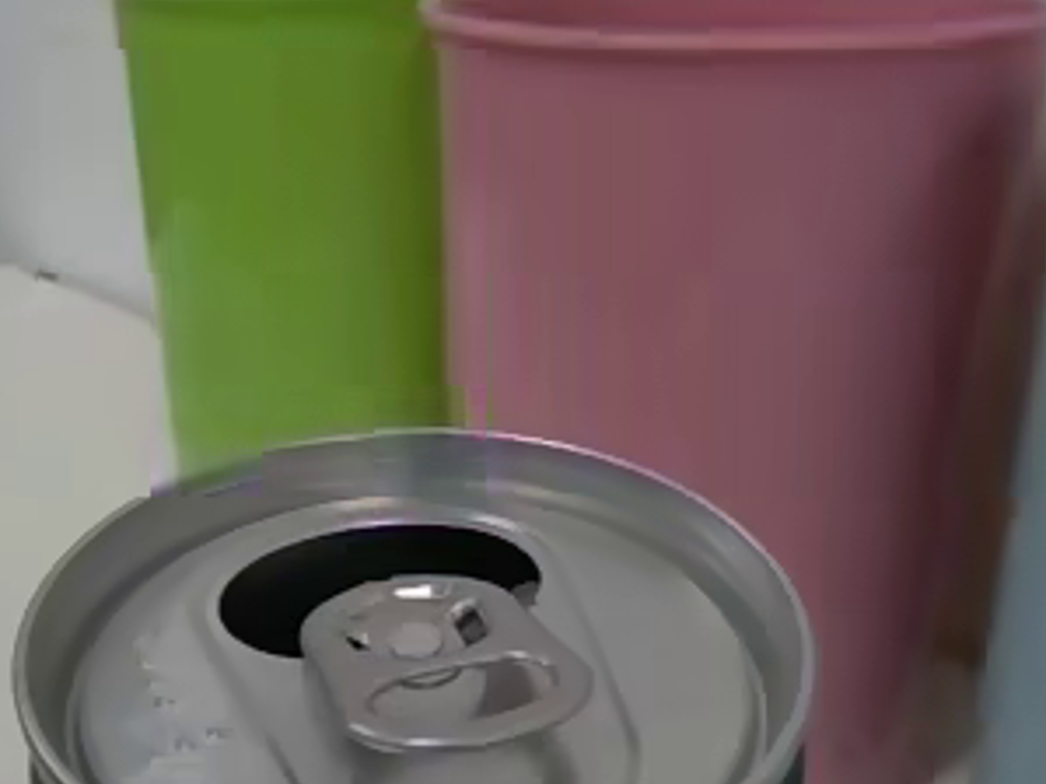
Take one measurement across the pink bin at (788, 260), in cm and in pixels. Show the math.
True size ≈ 13.7 cm
Opposite edges: (453, 332), (975, 417)
Size in pixels = √((975 − 453)² + (417 − 332)²) = 529 px
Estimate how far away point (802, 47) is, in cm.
28.4
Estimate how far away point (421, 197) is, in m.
0.44
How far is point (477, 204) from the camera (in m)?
0.35
